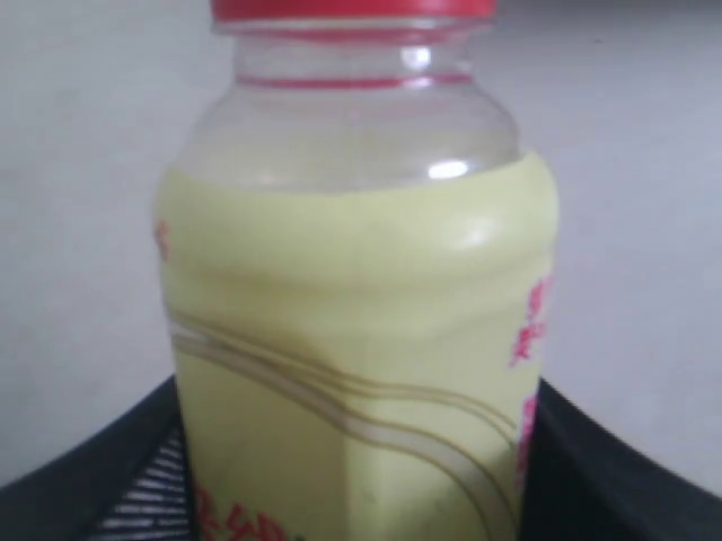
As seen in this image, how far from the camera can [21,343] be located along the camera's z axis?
0.837 ft

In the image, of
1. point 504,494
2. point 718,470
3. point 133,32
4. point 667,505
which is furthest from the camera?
point 718,470

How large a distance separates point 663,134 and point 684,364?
11.0 cm

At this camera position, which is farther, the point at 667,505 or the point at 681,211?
the point at 681,211

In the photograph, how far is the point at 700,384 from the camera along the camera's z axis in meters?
0.27

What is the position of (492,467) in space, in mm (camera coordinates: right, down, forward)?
(21, 35, 89)

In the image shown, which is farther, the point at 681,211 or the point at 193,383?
the point at 681,211

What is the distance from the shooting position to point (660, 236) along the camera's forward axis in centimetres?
26.3

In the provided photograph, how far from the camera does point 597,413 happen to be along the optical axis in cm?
26.9

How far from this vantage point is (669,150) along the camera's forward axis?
25.9cm

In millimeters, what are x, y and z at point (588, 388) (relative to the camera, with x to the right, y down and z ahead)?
(109, 68, 267)

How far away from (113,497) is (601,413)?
0.26m

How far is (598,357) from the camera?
0.27m

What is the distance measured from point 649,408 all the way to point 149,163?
0.26 m

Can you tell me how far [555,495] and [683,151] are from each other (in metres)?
0.23

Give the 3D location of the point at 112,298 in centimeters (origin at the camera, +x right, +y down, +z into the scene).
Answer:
(-11.3, 2.4, 25.5)

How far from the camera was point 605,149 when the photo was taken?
0.847 ft

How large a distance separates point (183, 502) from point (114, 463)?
0.063 feet

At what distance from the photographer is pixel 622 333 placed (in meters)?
0.27

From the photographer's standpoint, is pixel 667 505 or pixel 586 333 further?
pixel 586 333

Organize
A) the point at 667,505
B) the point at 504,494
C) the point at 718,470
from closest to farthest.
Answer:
the point at 667,505, the point at 504,494, the point at 718,470

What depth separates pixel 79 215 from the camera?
0.827ft
